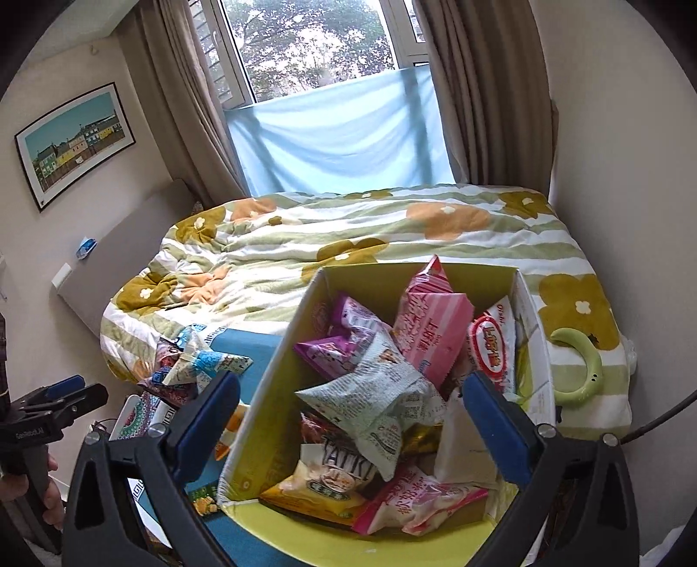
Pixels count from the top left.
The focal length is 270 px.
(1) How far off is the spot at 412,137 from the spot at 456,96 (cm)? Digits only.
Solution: 40
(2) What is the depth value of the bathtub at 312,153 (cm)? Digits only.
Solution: not found
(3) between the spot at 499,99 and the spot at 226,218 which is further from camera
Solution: spot at 226,218
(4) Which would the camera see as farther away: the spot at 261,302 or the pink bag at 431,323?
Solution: spot at 261,302
